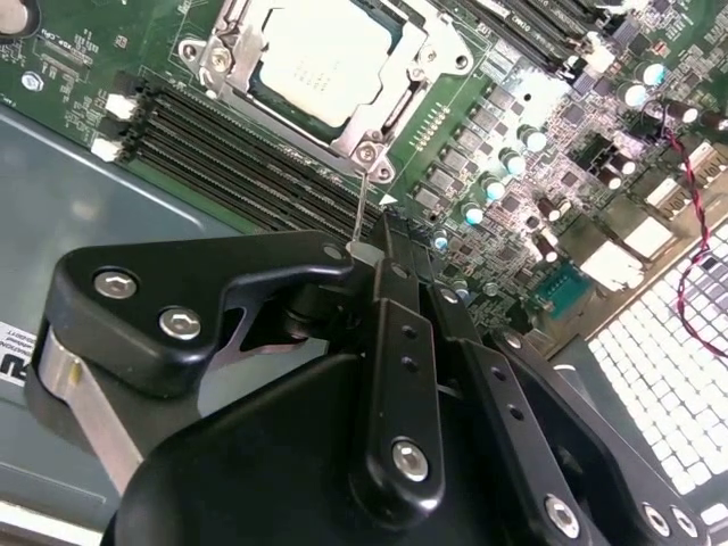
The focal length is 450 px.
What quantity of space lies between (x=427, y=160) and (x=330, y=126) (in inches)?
1.80

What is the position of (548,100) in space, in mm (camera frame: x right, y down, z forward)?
(78, -71, 188)

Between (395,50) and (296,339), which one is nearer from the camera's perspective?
(296,339)

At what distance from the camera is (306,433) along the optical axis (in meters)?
0.067

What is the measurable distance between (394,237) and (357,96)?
0.233ft

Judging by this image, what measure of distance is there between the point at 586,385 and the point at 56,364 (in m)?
0.196

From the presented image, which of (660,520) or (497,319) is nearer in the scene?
(660,520)

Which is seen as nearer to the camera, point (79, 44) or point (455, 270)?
point (79, 44)

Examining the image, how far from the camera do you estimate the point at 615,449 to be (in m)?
0.089

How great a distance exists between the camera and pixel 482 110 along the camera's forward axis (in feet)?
0.603

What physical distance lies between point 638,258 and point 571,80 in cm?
8.3

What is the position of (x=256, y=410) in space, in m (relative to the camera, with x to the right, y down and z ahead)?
(-0.016, 0.021, 0.068)

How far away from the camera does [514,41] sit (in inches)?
6.82

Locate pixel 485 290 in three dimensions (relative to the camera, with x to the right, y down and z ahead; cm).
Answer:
(6.4, 1.0, 23.6)

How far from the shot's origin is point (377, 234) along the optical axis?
6.15 inches

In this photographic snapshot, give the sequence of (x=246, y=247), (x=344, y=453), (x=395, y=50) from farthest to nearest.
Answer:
(x=395, y=50) → (x=246, y=247) → (x=344, y=453)

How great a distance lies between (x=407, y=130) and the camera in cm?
19.5

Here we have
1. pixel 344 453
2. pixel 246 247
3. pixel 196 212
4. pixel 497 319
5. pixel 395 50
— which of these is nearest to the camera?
pixel 344 453

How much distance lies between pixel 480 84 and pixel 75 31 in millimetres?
164

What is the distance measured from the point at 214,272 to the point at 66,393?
3.1 centimetres

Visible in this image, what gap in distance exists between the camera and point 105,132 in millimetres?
180

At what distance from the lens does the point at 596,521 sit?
0.266 ft

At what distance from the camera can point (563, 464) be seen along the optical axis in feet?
0.302
